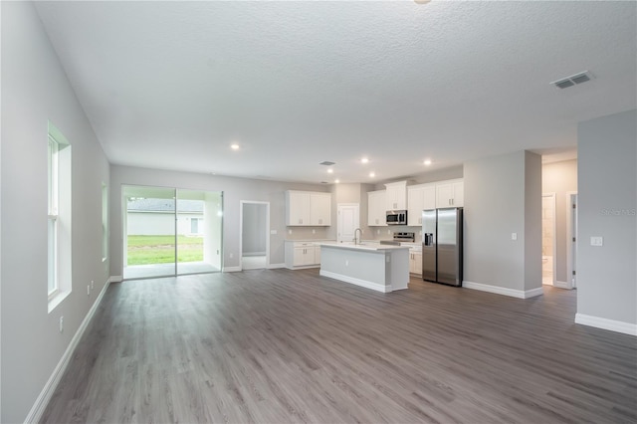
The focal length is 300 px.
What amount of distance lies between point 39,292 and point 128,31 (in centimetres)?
197

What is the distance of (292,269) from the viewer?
350 inches

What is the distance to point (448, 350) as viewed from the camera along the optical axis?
3.14 m

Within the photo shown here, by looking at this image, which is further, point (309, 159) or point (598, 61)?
point (309, 159)

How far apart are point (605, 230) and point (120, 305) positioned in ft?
23.7

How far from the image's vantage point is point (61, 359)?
2641mm

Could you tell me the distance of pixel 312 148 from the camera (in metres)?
5.38

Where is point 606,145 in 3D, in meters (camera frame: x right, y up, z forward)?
(3.74, 0.86, 3.84)

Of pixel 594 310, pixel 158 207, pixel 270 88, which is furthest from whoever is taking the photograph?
pixel 158 207

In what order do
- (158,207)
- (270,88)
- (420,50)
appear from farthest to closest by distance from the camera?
(158,207) > (270,88) > (420,50)

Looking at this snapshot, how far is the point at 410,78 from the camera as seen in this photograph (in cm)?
279

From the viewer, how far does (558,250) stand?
6.54 m

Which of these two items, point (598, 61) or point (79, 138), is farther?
point (79, 138)

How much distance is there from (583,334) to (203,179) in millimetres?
8171

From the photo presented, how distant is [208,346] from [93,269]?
8.18 ft

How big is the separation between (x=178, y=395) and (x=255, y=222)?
10403 mm

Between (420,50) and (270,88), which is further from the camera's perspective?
(270,88)

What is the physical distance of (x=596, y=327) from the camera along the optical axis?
385 cm

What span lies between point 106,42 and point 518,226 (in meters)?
6.45

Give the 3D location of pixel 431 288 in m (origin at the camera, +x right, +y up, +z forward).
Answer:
(2.41, -1.63, 6.31)

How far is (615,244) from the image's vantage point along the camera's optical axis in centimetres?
375

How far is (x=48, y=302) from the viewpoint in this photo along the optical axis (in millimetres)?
2387

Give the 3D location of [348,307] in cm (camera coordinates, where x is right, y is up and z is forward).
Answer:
(49, -155, 480)
